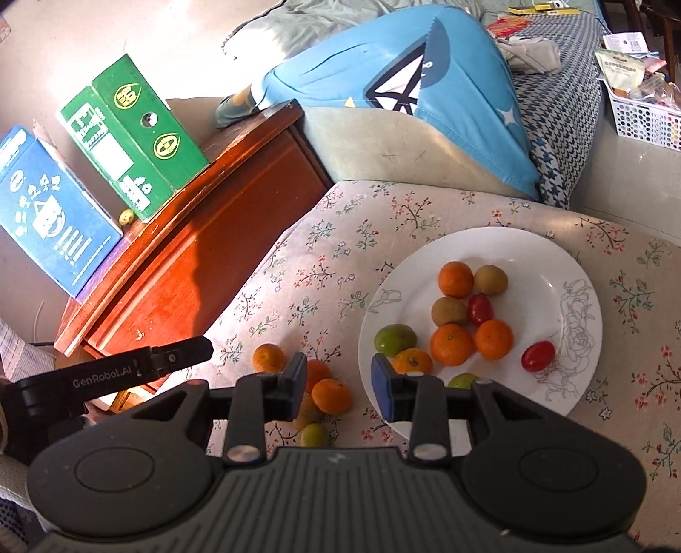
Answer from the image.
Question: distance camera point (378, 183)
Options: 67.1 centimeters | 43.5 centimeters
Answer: 43.5 centimeters

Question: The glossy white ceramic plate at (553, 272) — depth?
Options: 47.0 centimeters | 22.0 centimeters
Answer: 22.0 centimeters

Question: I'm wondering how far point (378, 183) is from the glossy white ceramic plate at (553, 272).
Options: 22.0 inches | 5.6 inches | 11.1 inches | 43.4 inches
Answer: 11.1 inches

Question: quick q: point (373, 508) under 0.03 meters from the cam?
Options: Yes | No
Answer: No

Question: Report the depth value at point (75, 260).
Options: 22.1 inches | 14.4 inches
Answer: 14.4 inches

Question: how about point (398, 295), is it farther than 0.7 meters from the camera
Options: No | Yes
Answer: No

